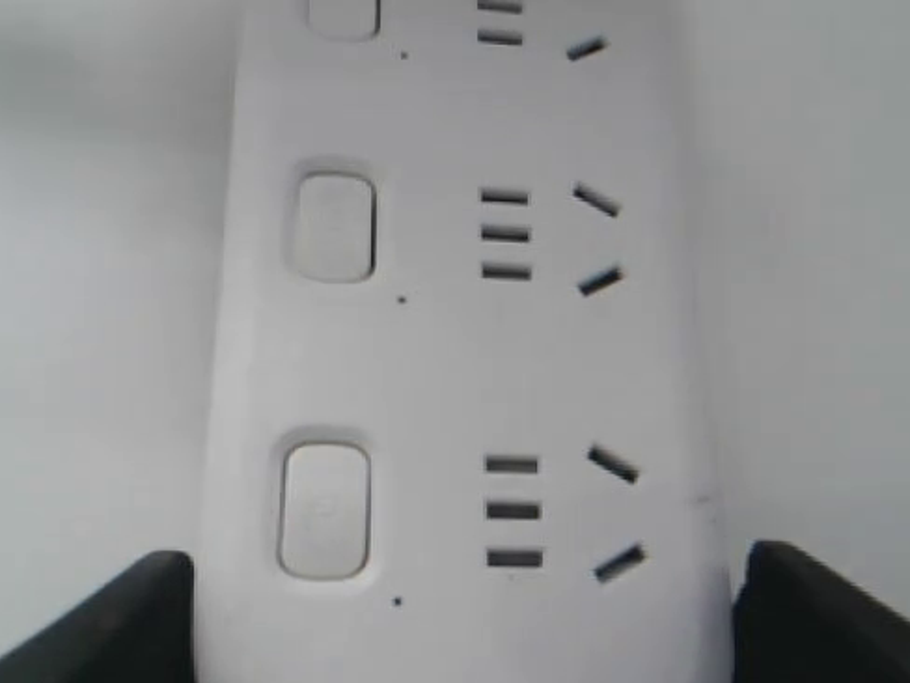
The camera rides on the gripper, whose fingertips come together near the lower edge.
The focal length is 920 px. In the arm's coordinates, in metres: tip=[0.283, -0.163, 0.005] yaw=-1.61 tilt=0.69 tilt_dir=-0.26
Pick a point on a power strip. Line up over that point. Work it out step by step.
Power strip: pixel (465, 577)
Spot straight below the gripper: (471, 650)
Gap right in the image ≈ -0.001 m
Gap up in the image ≈ 0.009 m
Image right, in the arm's axes = (cos(yaw), sin(yaw)) = (cos(-1.61), sin(-1.61)) = (-0.039, -0.999)
Image up, in the arm's axes = (-sin(yaw), cos(yaw)) = (0.999, -0.039)
Move = gap right · image right + gap up · image up = -0.001 · (-0.039, -0.999) + 0.009 · (0.999, -0.039) = (0.009, 0.001) m
Target = tip + move = (0.283, -0.163) + (0.009, 0.001) = (0.292, -0.162) m
Distance to move = √(0.009² + 0.001²) = 0.009 m
Lined up before moving (within 0.02 m)? 0.009 < 0.02, so yes
